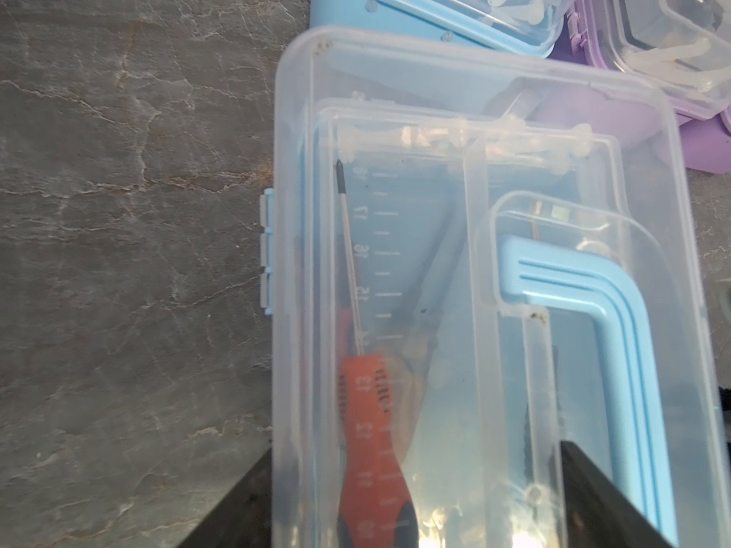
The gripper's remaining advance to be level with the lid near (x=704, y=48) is 210 mm.
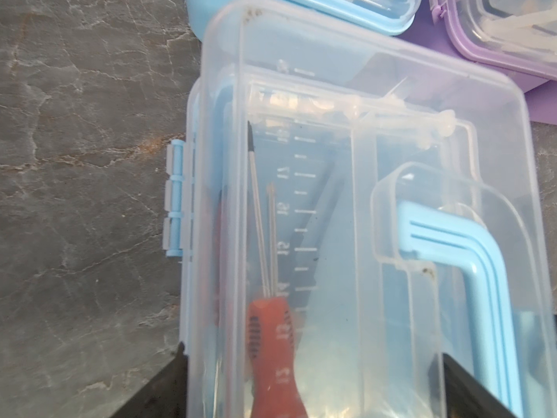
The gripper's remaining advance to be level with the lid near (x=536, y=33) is 178 mm.
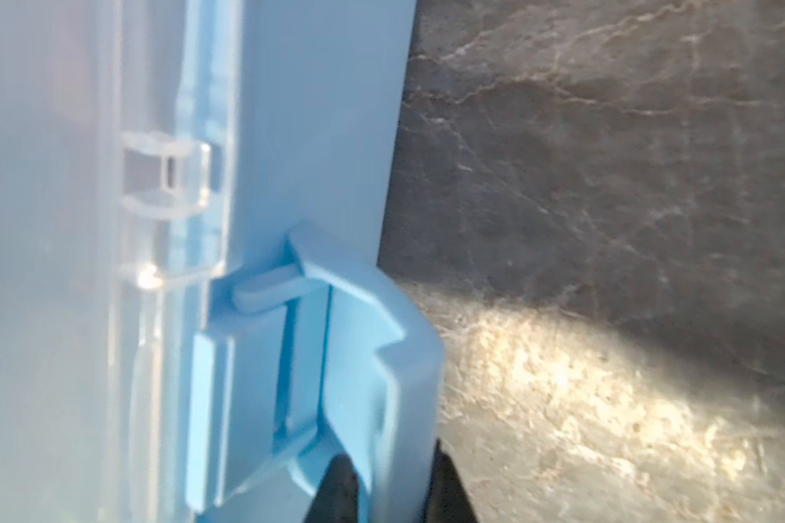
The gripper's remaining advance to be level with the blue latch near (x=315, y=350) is 14 mm.
